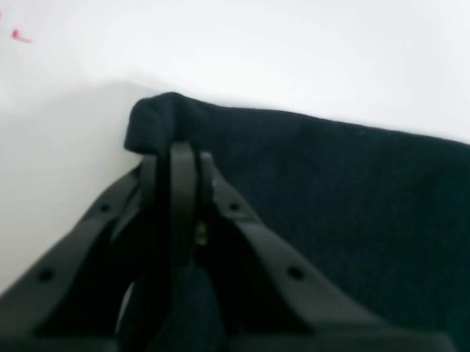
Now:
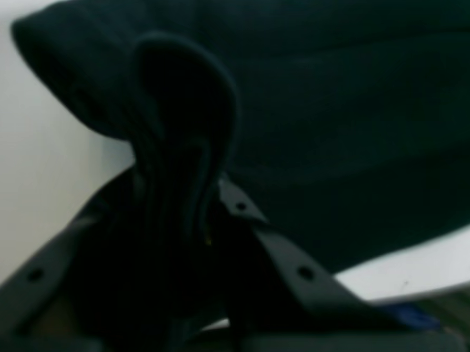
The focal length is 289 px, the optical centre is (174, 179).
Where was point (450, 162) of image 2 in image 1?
out of view
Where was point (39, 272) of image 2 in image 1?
on the gripper
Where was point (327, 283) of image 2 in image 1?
on the gripper
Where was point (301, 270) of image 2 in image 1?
on the gripper
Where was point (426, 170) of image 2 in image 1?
out of view
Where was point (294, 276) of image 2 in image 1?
on the gripper
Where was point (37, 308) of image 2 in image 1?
on the gripper
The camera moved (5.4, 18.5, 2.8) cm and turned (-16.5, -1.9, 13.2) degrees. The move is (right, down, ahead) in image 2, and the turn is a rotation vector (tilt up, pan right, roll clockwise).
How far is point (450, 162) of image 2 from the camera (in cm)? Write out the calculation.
In image 1: out of view, so can't triangulate
Depth ≈ 15.0 cm
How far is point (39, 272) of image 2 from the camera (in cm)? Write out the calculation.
In image 1: it moves with the camera, so can't triangulate
Depth ≈ 6.3 cm
